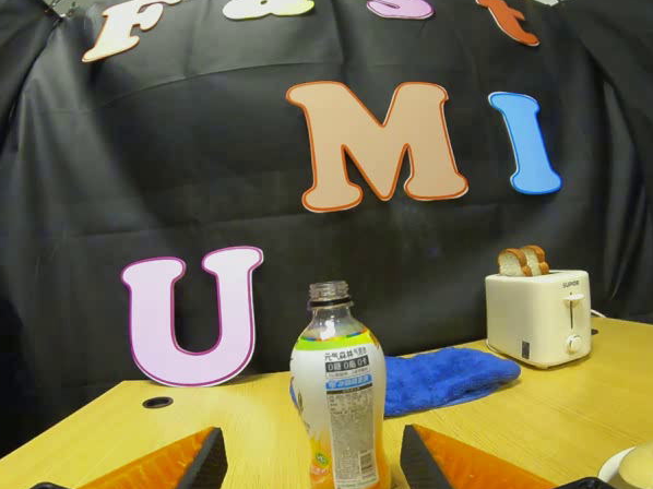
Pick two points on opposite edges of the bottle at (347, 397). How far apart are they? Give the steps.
Real span ≈ 5.4 cm
Opposite edges: (295, 400), (385, 395)
Span in the image = sqrt((385 - 295)^2 + (400 - 395)^2) = 90 px
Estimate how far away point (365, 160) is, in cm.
63.6
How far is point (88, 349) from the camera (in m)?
0.603
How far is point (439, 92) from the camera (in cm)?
64.2
